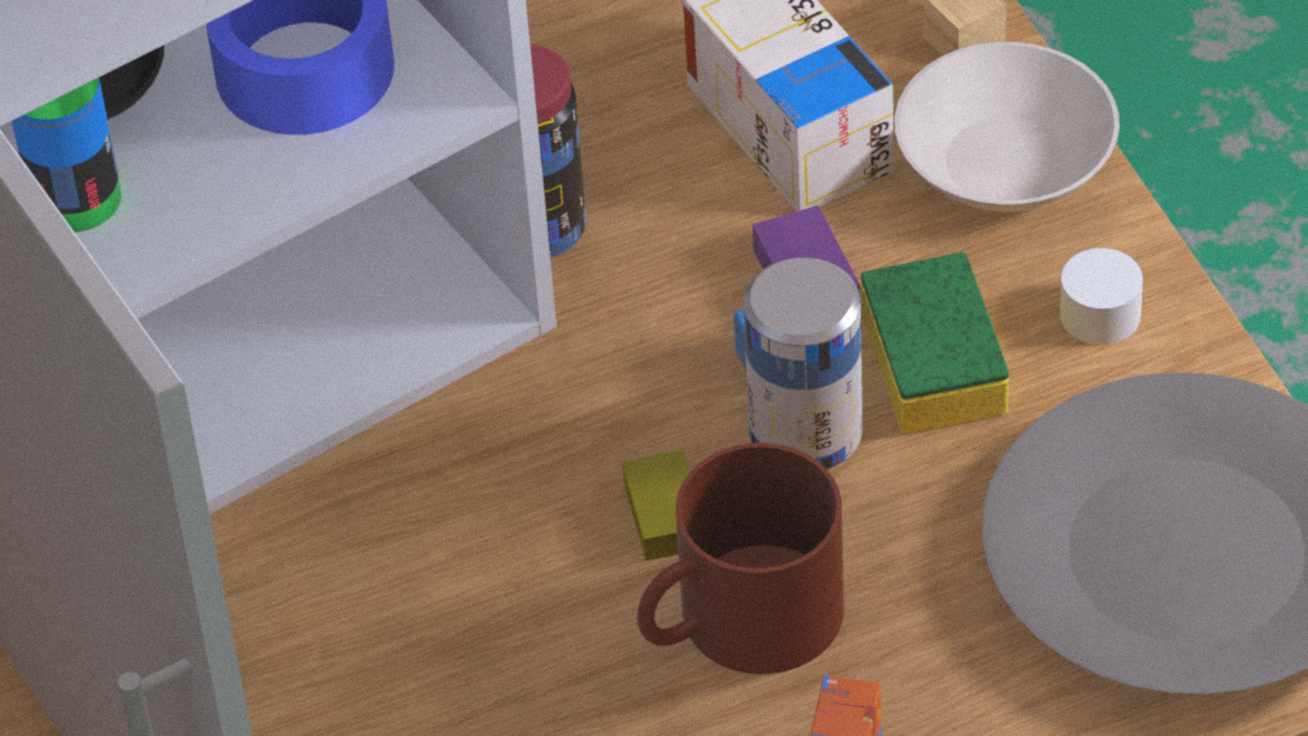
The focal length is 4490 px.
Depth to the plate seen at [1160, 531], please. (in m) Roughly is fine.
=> approximately 2.6 meters
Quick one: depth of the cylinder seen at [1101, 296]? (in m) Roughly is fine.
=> approximately 2.6 meters
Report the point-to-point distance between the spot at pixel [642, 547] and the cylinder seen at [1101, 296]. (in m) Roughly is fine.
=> approximately 0.3 meters
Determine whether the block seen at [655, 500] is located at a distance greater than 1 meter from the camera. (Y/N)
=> Y
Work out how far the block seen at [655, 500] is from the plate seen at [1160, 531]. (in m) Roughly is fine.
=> approximately 0.3 meters
